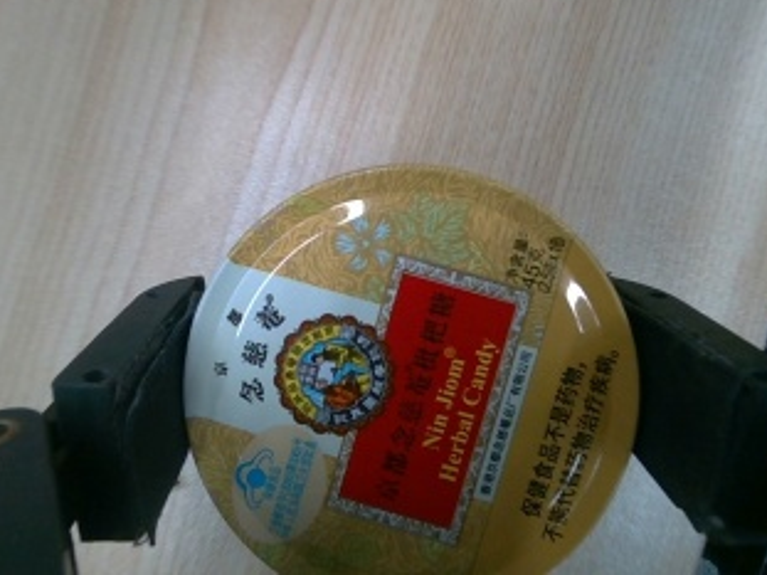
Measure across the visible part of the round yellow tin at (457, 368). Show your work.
True size ≈ 6.5 cm
Edges: (188, 368), (635, 368)
Size in pixels = 635 - 188 = 447 px
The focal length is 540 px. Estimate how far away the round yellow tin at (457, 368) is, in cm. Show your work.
Depth = focal length * true size / size in pixels = 540 * 6.5 / 447 = 7.9 cm
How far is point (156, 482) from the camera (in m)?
0.07
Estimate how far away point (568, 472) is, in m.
0.08
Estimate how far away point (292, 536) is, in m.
0.08
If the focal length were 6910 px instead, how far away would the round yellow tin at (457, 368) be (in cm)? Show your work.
Depth = focal length * true size / size in pixels = 6910 * 6.5 / 447 = 100.5 cm
